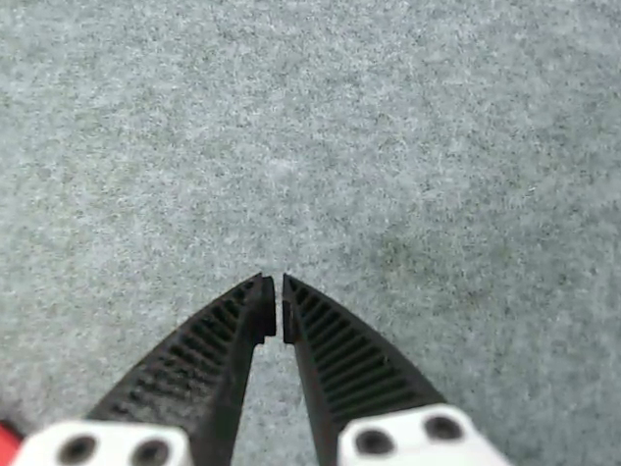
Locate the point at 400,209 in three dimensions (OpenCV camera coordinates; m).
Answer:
(0.034, -0.009, 0.170)

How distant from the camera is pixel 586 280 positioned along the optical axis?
0.16 meters

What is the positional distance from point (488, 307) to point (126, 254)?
0.458 ft

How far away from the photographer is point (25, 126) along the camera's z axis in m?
0.20

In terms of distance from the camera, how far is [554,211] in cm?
16.2

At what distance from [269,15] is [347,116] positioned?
0.194 ft

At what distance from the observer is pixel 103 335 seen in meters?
0.17

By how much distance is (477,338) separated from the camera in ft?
0.52

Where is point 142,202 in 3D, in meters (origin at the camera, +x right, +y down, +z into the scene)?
(-0.069, -0.013, 0.183)

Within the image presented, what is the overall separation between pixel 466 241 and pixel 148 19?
0.552ft

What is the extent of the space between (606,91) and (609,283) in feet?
0.24

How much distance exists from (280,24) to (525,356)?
0.531ft

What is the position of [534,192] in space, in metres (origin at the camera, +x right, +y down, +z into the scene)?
(0.082, -0.015, 0.165)

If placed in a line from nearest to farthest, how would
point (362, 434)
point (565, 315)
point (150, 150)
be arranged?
point (362, 434) < point (565, 315) < point (150, 150)

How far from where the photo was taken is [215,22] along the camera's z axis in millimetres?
195

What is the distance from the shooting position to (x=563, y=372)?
151mm

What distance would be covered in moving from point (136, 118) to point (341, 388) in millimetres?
152

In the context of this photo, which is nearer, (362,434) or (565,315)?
(362,434)

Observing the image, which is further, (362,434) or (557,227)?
(557,227)

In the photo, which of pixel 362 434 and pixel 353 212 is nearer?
pixel 362 434

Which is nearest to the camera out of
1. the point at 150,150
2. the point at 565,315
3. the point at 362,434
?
the point at 362,434

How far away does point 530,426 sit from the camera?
14.9 centimetres

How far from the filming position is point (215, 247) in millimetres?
175
